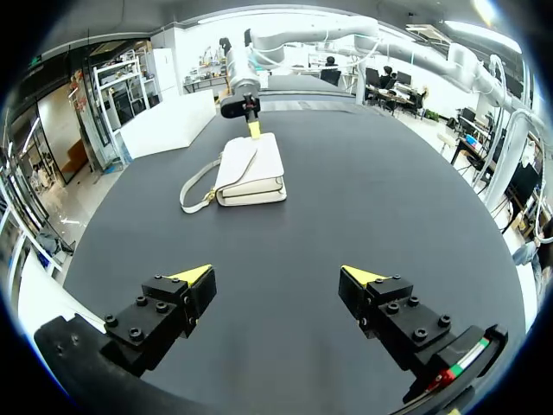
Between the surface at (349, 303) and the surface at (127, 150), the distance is 93.0cm.
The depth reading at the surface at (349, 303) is 8.9cm.
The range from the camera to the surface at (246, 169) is 35.8cm.
